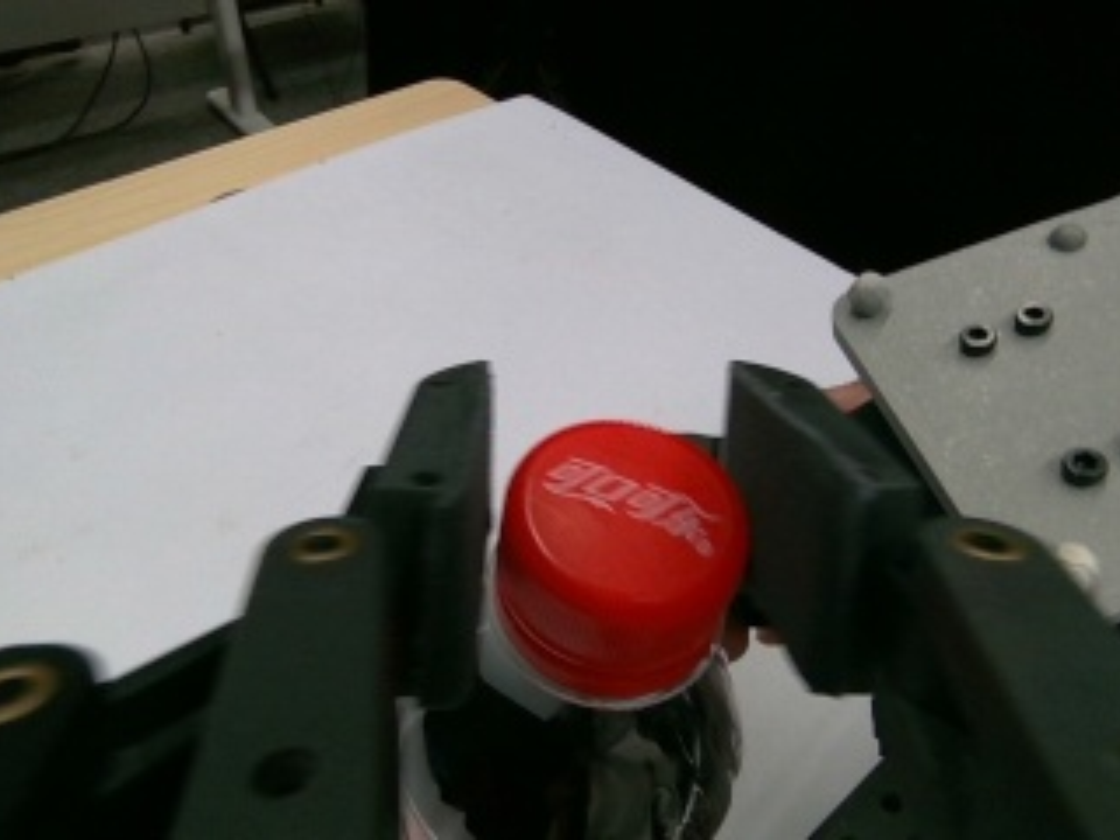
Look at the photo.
Input: How distant is the red cap at (x=621, y=565) from the bottle at (x=621, y=680), in centimetres?
Output: 1.4cm
Input: The red cap at (x=621, y=565) width, in centimetres?
Output: 2.9cm
